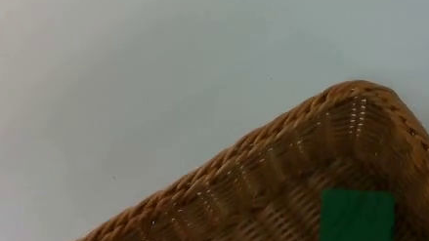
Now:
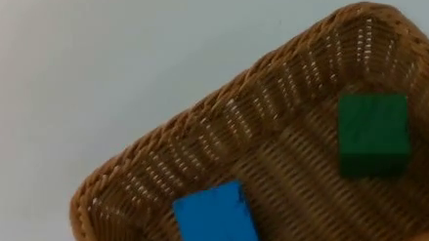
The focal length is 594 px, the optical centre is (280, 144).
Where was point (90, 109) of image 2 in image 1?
[61, 164]
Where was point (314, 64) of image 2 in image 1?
[300, 143]
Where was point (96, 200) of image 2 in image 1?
out of view
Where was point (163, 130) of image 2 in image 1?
[131, 215]
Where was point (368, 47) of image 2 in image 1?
[361, 126]
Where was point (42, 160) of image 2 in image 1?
[6, 219]
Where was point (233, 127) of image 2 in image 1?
[208, 207]
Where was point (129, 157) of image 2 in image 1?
out of view
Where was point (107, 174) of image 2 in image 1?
out of view
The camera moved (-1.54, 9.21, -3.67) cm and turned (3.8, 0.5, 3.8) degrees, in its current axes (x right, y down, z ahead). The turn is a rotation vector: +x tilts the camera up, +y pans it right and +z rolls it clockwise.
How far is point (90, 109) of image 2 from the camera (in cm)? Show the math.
Match in image 1: (61, 164)
Lens distortion: small
With the camera's turn undone = (61, 164) rotated by (-3.8, -0.5, -3.8) degrees = (57, 218)
Disparity in y = 218 - 109 = 109 px
Pixels from centre = 218 - 144 = 74 px
Depth = (focal length × move down - pixels from centre × move ahead) / disparity = (594 × 9.21 - 74 × (-3.67)) / 109 = (5470.74 - (-271.58)) / 109 = 5742.32 / 109 = 52.7 cm
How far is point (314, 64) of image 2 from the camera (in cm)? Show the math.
Match in image 1: (300, 143)
Lens distortion: small
With the camera's turn undone = (300, 143) rotated by (-3.8, -0.5, -3.8) degrees = (296, 181)
Disparity in y = 181 - 64 = 117 px
Pixels from centre = 181 - 144 = 37 px
Depth = (focal length × move down - pixels from centre × move ahead) / disparity = (594 × 9.21 - 37 × (-3.67)) / 117 = (5470.74 - (-135.79)) / 117 = 5606.53 / 117 = 47.9 cm
